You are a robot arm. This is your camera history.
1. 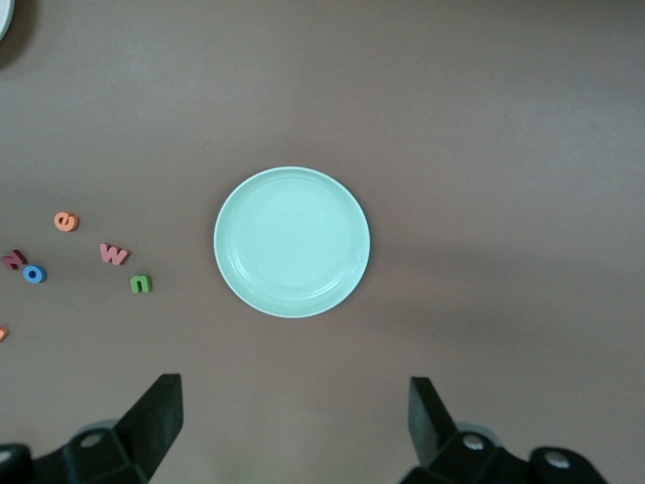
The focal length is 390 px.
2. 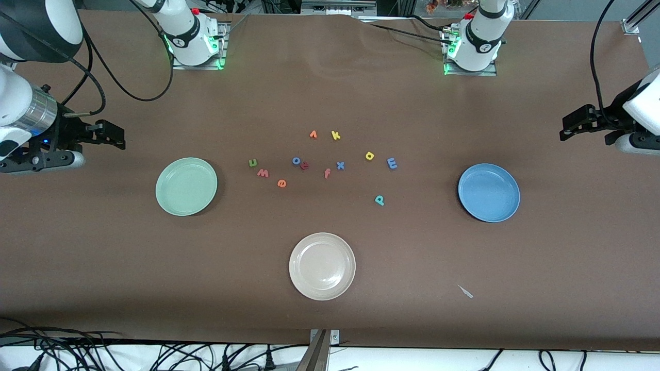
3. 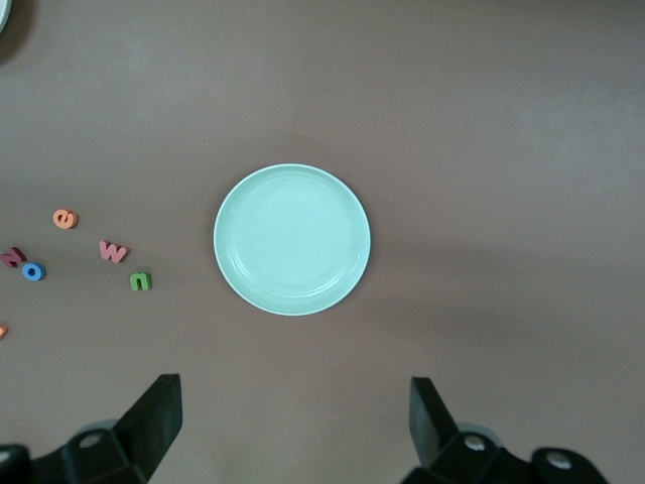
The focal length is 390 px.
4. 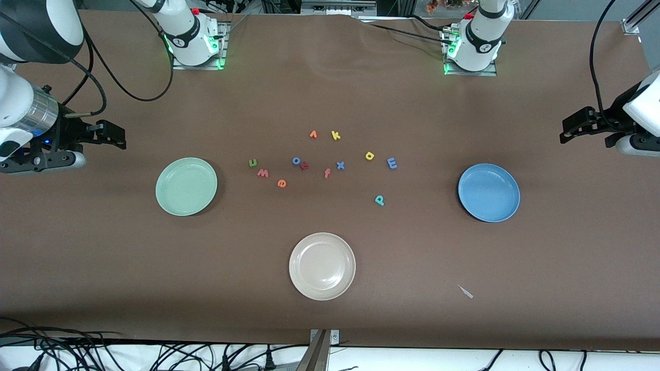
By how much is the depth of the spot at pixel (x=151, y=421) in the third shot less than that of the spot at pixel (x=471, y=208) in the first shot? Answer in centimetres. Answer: 39.0
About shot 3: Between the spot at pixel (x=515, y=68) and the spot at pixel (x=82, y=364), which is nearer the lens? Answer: spot at pixel (x=515, y=68)
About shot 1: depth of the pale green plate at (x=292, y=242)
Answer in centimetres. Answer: 52.0
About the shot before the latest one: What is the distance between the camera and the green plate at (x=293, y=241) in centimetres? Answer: 51.9
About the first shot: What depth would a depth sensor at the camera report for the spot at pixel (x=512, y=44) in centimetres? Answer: 46.8
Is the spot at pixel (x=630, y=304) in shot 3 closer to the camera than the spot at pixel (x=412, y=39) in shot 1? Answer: No.
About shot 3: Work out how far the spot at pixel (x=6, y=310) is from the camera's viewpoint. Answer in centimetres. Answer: 54.6
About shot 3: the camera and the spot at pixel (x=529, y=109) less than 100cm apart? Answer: Yes.
